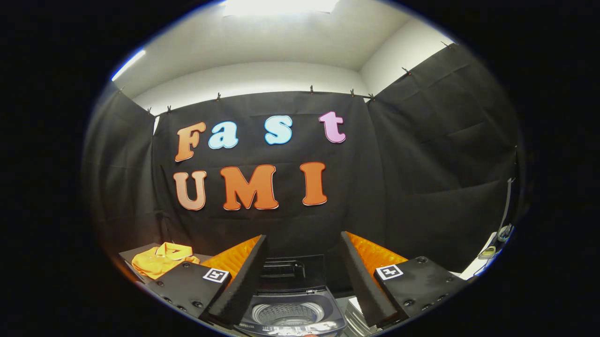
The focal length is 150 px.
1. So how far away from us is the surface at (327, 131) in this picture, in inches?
42
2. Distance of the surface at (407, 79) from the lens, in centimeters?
76
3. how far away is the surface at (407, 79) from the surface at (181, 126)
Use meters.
1.93
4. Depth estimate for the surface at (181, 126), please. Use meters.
0.89
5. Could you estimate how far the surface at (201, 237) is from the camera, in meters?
0.81
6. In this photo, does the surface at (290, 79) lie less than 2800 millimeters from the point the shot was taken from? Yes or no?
Yes.
